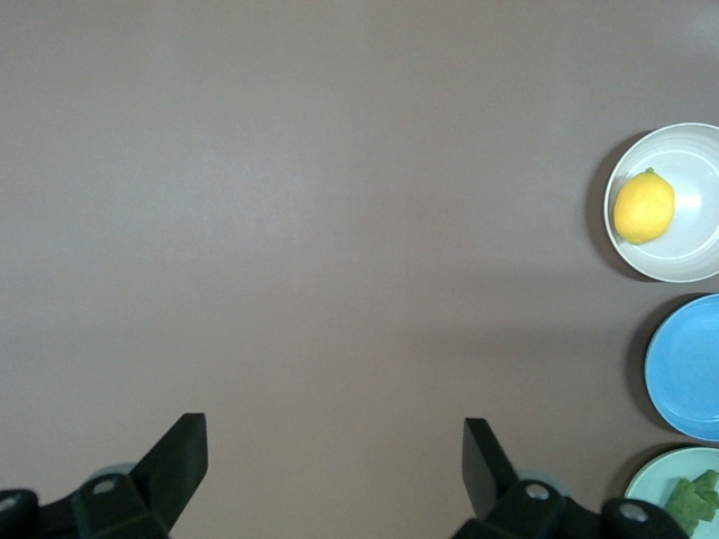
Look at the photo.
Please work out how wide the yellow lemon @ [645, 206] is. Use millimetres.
69 millimetres.
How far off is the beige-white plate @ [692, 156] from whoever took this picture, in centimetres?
55.0 centimetres.
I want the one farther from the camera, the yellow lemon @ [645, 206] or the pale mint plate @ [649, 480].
The pale mint plate.
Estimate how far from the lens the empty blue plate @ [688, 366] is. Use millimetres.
576 millimetres.
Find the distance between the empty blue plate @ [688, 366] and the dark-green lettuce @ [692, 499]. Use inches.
7.3 inches.
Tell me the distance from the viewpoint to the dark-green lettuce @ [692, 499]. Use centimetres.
59.1 centimetres.
